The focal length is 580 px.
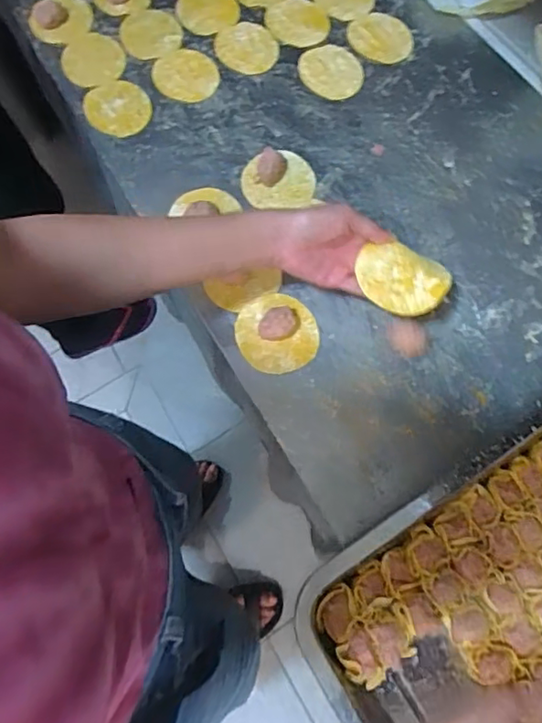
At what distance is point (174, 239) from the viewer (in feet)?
1.495

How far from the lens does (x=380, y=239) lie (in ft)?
1.683

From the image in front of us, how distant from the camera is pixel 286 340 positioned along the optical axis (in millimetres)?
569

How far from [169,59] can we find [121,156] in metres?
0.153

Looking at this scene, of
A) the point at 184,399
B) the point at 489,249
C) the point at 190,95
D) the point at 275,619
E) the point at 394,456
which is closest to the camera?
the point at 394,456

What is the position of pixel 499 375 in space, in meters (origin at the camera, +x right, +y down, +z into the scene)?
(0.218, 0.011, 0.549)

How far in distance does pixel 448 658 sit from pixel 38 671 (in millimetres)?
360

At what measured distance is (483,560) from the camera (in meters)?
0.478

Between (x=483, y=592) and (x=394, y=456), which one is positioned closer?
(x=483, y=592)

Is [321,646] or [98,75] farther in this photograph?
[98,75]

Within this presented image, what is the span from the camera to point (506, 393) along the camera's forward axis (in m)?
0.542

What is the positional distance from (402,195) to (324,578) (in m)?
0.386

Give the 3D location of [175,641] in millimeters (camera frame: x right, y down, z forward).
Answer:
(-64, 185, 429)

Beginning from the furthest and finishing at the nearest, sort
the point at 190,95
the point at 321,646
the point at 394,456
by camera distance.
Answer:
1. the point at 190,95
2. the point at 394,456
3. the point at 321,646

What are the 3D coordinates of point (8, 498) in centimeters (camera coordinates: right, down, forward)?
(-10.1, 5.1, 24.0)

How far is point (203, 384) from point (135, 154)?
801mm

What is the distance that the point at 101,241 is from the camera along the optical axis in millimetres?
433

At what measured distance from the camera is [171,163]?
24.99 inches

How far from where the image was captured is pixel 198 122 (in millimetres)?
651

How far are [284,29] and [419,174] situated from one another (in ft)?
0.876

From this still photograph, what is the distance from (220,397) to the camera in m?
1.377

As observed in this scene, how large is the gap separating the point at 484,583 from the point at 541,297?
27.4 centimetres

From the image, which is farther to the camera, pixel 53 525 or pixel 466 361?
pixel 466 361
